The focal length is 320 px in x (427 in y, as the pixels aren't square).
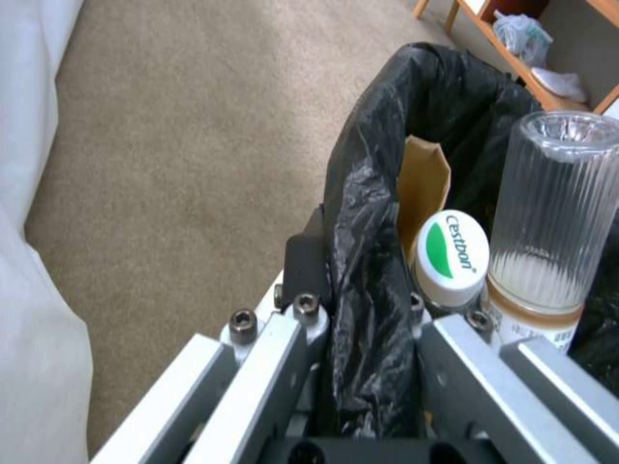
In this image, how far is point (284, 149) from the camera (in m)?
0.664

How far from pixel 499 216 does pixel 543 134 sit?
0.037m

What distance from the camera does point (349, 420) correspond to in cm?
7.9

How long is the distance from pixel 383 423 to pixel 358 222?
45 millimetres

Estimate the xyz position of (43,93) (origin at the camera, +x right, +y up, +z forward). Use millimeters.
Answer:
(-355, 140, 414)

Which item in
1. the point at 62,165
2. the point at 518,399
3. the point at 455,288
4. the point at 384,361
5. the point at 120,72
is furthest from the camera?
the point at 120,72

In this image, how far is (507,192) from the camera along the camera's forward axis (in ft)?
0.531

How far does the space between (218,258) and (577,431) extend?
464mm

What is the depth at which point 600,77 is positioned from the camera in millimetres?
1012

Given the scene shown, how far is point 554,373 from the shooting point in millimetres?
69

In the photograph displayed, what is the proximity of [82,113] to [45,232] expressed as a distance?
0.185 m

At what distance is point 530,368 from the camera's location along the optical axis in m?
0.073

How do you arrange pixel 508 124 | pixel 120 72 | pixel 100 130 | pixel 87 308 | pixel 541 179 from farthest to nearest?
pixel 120 72 > pixel 100 130 > pixel 87 308 > pixel 508 124 > pixel 541 179

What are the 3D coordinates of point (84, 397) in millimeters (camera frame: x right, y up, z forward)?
(-205, -112, 283)

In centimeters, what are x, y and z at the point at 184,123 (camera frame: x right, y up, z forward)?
(-23.7, 15.6, 59.2)

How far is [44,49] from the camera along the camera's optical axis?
1.399 feet

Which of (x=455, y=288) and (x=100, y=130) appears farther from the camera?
(x=100, y=130)

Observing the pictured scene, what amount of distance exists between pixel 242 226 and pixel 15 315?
32.9cm

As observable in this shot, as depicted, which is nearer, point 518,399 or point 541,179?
point 518,399

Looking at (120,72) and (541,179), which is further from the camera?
(120,72)

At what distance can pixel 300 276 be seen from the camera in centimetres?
10.1

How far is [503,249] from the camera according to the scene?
17.0cm

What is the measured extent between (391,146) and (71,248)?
450 millimetres
